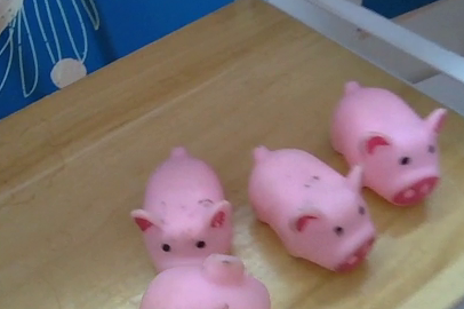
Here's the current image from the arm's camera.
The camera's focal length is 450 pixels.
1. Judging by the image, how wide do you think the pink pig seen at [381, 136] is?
Roughly 3.9 cm.
